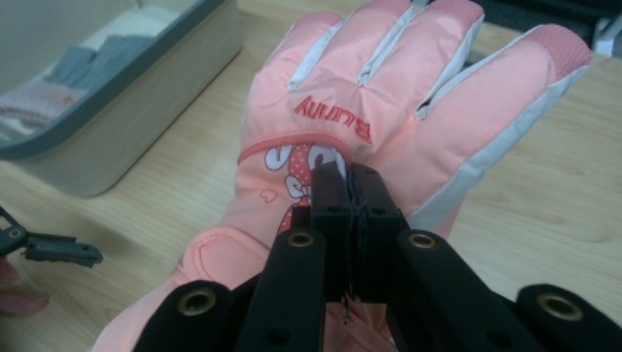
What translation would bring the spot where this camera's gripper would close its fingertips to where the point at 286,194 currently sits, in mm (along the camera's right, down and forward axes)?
(-18, 1, 11)

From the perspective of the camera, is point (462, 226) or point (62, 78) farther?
point (62, 78)

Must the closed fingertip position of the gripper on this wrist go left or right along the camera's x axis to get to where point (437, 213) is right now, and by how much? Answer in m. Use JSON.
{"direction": "right", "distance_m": 0.036}

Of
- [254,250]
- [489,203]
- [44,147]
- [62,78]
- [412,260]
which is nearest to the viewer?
[412,260]

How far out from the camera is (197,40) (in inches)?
11.60

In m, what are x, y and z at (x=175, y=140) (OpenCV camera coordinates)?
(-0.131, -0.035, 0.309)

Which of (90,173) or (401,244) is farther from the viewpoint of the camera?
(90,173)

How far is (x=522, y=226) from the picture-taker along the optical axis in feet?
0.871

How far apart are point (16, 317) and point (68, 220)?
7.5cm

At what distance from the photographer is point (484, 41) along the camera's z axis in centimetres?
38.8

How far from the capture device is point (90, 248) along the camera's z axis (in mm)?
201

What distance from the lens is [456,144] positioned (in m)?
0.106

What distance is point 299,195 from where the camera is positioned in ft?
0.392

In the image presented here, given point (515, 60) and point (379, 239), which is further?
point (515, 60)

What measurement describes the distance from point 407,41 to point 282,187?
0.265 ft

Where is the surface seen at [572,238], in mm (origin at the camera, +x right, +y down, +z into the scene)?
(216, 52, 261)

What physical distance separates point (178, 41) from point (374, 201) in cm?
25.6

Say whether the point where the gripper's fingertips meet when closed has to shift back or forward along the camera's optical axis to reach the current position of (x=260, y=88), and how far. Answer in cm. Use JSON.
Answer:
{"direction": "forward", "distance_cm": 3.4}

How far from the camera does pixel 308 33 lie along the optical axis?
0.511 feet

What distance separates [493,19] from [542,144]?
1.370m

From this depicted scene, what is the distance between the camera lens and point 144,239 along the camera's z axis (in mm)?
258

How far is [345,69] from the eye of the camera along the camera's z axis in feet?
0.454

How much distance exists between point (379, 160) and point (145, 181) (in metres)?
0.239

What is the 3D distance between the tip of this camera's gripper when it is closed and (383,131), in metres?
0.030

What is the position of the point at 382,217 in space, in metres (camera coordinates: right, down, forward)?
(0.017, 0.010, 0.076)

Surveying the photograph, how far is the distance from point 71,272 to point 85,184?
69mm

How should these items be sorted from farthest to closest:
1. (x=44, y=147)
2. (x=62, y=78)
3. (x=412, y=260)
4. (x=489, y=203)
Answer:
(x=62, y=78)
(x=489, y=203)
(x=44, y=147)
(x=412, y=260)
